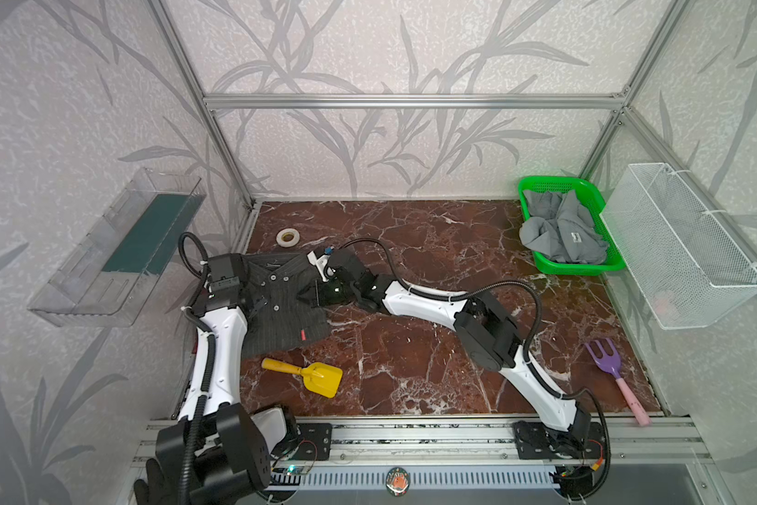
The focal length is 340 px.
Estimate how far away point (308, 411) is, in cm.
80.4
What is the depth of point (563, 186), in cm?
119.9
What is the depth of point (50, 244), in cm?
56.8
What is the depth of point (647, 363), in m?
0.919
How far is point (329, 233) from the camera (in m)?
1.153
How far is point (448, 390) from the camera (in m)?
0.830
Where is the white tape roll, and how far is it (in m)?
(289, 237), 1.132 m
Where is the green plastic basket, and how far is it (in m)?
(567, 232), 1.048 m
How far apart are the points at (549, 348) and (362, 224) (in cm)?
67.9
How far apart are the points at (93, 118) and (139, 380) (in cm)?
56.3
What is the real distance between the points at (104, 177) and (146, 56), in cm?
31.8
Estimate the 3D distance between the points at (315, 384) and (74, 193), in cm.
62.1
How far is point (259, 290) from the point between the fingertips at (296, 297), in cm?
9.1
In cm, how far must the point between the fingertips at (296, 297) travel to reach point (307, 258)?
10.5
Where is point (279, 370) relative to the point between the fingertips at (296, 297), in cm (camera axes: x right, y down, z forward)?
-3.6, 18.1, -1.8
